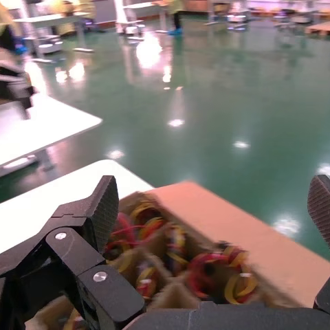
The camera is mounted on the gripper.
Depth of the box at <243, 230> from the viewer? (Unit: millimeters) Its depth is about 506 mm.
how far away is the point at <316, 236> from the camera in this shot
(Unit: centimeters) It's 165.7 cm away.
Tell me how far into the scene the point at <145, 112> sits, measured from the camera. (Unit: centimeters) 314.0 cm, roughly.
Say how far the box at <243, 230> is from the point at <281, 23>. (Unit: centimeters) Around 730.8 cm, point to point.
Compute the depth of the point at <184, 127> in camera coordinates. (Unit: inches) The camera is 112.0 in from the point at <184, 127>.
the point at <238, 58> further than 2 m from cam yes
